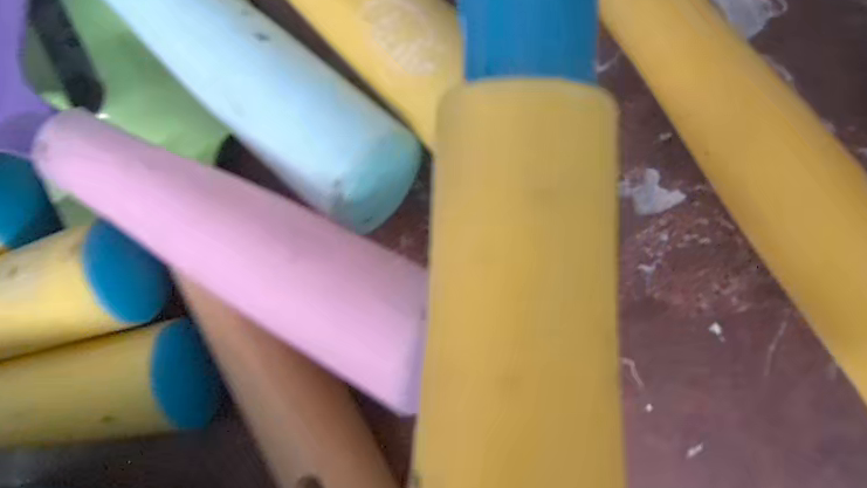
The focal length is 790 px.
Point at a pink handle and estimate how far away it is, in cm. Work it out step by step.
Pixel: (283, 265)
Edge pixels: (214, 294), (275, 193)
Size in the image = √((275 - 214)² + (294 - 193)²) = 118 px
Real size ≈ 2.3 cm
Depth = focal length · real size / size in the image = 790 · 2.3 / 118 = 15.4 cm
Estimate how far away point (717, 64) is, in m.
0.15
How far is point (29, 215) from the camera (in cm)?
20.2
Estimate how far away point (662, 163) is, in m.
0.17
